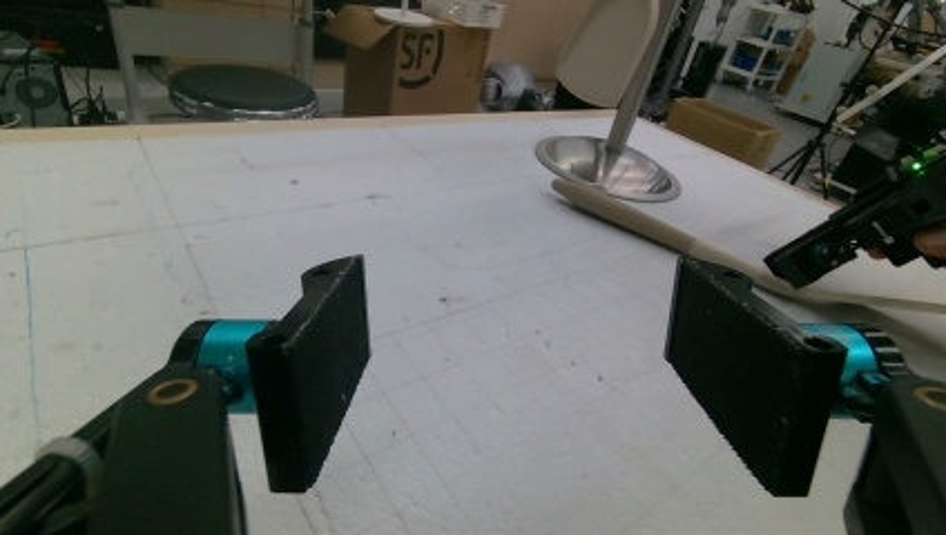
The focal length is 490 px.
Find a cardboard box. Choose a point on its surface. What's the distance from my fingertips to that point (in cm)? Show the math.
Where the fingertips would meet: pixel (514, 299), depth ≈ 11.4 cm
Cardboard box: pixel (724, 130), depth ≈ 199.5 cm
Forward = object depth - fingertip depth = 199.5 - 11.4 = 188.1 cm
Right of the fingertips ≈ 103.0 cm
Down from the fingertips ≈ -57.6 cm
Total distance = sqrt(forward^2 + right^2 + down^2) = sqrt(188.1^2 + 103.0^2 + (-57.6)^2) = 222.1 cm
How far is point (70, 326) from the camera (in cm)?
20.1
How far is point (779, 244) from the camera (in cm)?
41.6
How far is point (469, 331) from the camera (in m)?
0.247
